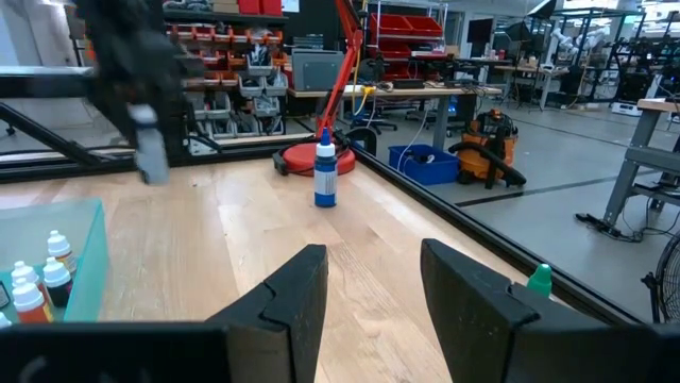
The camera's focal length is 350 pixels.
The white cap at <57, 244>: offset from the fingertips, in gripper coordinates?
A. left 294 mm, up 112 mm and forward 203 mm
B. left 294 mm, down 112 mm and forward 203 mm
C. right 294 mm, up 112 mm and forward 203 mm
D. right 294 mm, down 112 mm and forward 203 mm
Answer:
B.
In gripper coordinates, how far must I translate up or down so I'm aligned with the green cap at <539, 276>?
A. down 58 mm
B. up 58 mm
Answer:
A.
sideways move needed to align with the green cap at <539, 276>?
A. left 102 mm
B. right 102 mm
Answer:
B.
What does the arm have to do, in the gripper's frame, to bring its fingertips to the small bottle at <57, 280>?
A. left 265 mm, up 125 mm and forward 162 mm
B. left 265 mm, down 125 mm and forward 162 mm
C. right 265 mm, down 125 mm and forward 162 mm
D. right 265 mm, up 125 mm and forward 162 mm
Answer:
B.
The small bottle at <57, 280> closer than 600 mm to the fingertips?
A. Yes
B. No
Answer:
A.
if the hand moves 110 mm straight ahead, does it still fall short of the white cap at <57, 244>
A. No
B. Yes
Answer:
B.
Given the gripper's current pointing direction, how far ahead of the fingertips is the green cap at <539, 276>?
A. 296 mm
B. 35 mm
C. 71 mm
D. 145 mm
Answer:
C.
